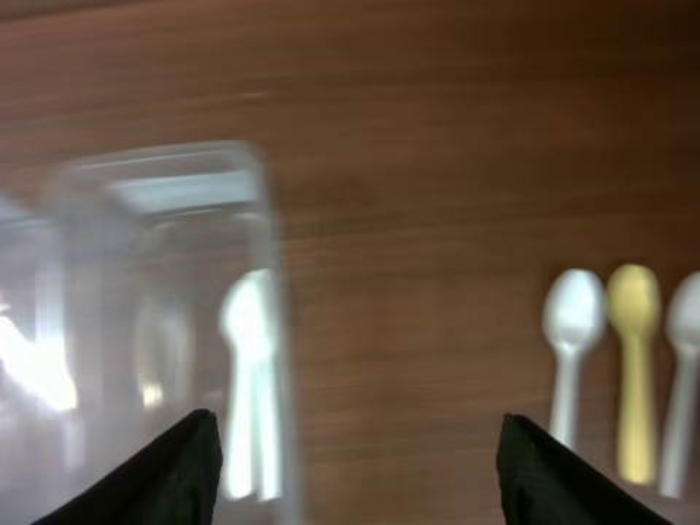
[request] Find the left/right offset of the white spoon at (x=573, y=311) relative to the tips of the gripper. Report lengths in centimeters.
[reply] 16.1 cm to the right
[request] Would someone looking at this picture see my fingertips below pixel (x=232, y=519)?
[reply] no
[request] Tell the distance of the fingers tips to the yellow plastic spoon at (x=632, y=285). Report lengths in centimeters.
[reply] 33.9 cm
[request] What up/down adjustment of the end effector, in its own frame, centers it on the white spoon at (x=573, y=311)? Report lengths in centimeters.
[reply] 11.1 cm down
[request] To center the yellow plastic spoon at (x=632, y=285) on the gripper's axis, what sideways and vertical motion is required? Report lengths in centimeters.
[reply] 20.9 cm to the right, 9.5 cm down
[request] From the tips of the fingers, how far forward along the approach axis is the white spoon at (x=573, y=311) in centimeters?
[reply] 23.7 cm
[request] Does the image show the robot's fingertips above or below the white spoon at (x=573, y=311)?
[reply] below
